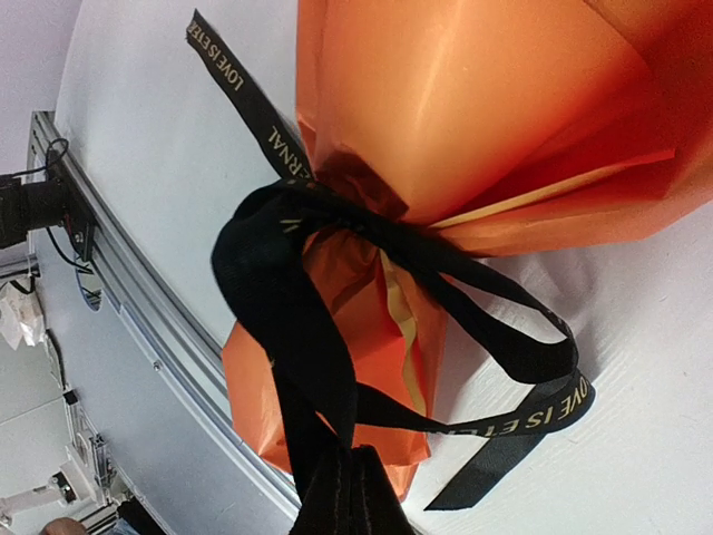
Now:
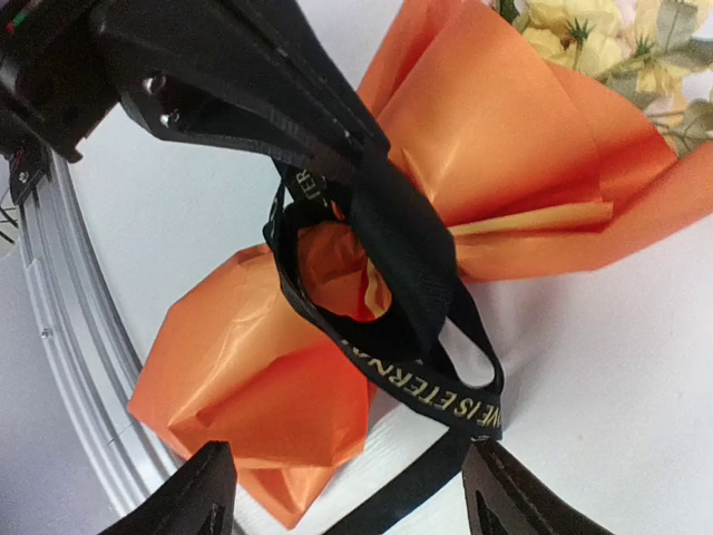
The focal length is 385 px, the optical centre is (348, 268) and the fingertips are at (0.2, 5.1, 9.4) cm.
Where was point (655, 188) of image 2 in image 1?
out of view
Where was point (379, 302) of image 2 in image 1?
[405, 306]
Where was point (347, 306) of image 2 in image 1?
[374, 325]
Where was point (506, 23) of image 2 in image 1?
out of view
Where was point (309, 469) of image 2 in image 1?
[394, 466]
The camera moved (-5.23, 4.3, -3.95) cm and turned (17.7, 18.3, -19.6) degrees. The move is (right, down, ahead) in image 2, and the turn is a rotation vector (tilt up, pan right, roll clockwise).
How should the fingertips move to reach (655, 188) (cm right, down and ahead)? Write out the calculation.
Same point in image 1: out of view, so can't triangulate
Estimated depth ≈ 12.1 cm
Right of the camera ≈ 12.7 cm
Down from the camera ≈ -3.3 cm
From the fingertips = (right, down, depth) - fingertips = (12.7, -3.3, 12.1) - (0.2, 5.1, 9.4) = (12.5, -8.4, 2.7) cm
Between the fingers? no
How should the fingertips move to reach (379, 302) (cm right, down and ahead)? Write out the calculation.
Same point in image 1: (405, 306)
Lens distortion: small
Corrected for the turn = (405, 306) rotated by (-17.7, -18.3, 19.6) degrees = (242, 431)
Shift in x = 242 - 379 = -137 px
Pixels from centre = 242 - 348 = -106 px
Depth = (focal length × move right - pixels from centre × move ahead) / shift = (385 × (-5.23) - (-106) × (-3.95)) / (-137) = (-2013.55 - 418.7) / (-137) = -2432.25 / (-137) = 17.8 cm
Right of the camera = (x - centre x) × depth / focal length = (379 - 348) × 17.8 / 385 = 1.4 cm
Down from the camera = (y - centre y) × depth / focal length = (302 - 268) × 17.8 / 385 = 1.6 cm
From the fingertips = (right, down, depth) - fingertips = (1.4, 1.6, 17.8) - (0.2, 5.1, 9.4) = (1.2, -3.5, 8.4) cm
Between the fingers? no
